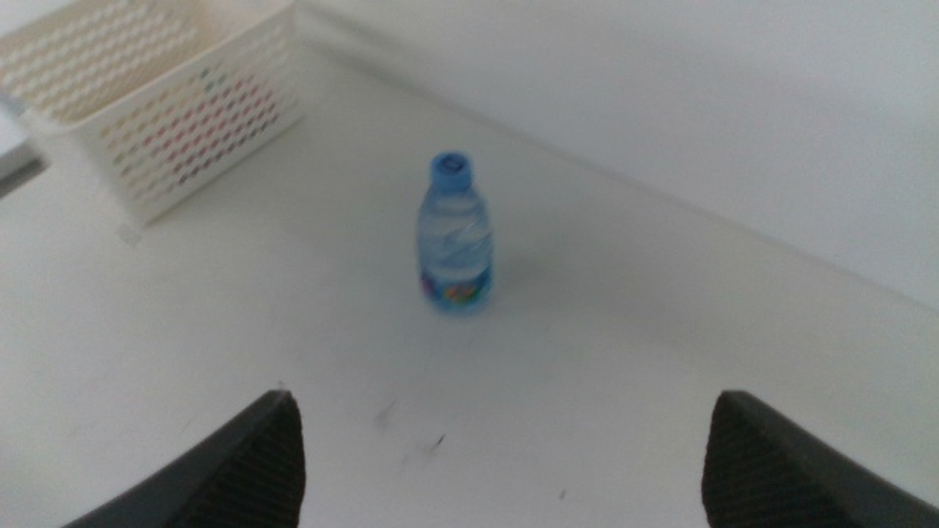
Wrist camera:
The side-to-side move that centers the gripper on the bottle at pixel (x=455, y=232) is 0.7 inches left.
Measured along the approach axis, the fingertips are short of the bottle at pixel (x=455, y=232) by 15.0 inches.
